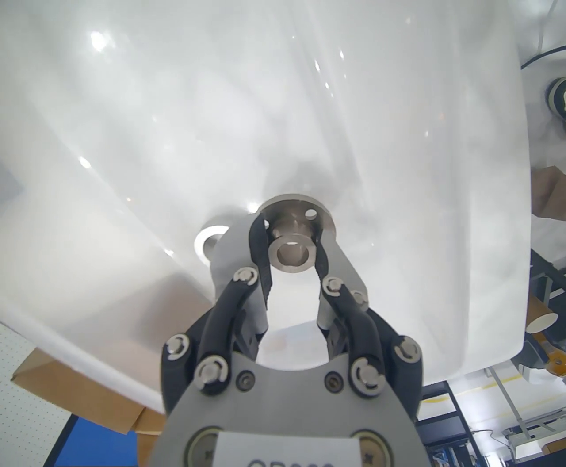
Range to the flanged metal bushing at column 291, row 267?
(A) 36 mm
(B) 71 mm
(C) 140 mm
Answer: C
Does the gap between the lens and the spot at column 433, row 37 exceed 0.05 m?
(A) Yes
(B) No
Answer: A
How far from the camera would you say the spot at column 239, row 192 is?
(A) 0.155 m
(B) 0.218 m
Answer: A
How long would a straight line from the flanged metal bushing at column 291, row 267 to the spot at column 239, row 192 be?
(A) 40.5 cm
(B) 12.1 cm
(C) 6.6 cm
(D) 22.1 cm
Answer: C
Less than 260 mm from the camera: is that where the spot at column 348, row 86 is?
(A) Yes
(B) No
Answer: A
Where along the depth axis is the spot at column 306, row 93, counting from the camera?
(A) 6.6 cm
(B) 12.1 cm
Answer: B
